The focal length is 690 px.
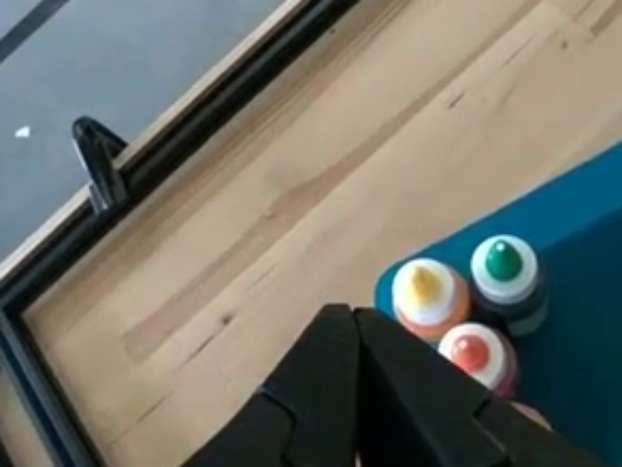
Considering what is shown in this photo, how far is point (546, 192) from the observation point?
1.314 feet

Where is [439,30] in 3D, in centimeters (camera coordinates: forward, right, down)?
(46.0, 8.6, -13.5)

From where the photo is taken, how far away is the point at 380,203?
1.424ft

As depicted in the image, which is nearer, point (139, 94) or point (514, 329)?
point (514, 329)

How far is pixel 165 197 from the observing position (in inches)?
19.10

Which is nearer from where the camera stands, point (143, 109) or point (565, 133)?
point (565, 133)

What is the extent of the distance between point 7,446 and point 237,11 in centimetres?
142.3

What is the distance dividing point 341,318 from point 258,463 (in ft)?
0.137

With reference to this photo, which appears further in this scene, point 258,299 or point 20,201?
point 20,201

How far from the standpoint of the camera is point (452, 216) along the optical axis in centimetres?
41.6

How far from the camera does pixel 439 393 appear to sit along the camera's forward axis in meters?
0.076

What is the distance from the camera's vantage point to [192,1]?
69.08 inches

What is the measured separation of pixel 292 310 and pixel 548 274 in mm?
152

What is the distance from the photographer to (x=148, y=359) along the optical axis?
17.62 inches

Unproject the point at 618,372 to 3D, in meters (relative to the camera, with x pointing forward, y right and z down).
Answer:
(0.360, 0.159, 0.072)

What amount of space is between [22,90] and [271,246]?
5.381 ft

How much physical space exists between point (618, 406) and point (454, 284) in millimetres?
124

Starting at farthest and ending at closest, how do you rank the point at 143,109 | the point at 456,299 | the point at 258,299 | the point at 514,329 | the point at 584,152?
1. the point at 143,109
2. the point at 258,299
3. the point at 584,152
4. the point at 514,329
5. the point at 456,299

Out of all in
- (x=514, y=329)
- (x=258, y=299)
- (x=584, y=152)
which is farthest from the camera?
(x=258, y=299)

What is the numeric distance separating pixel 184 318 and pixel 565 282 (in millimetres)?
235

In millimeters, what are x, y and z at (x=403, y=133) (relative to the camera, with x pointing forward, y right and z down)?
(445, 59, -64)

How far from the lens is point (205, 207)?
0.472 metres

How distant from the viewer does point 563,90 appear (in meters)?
0.420
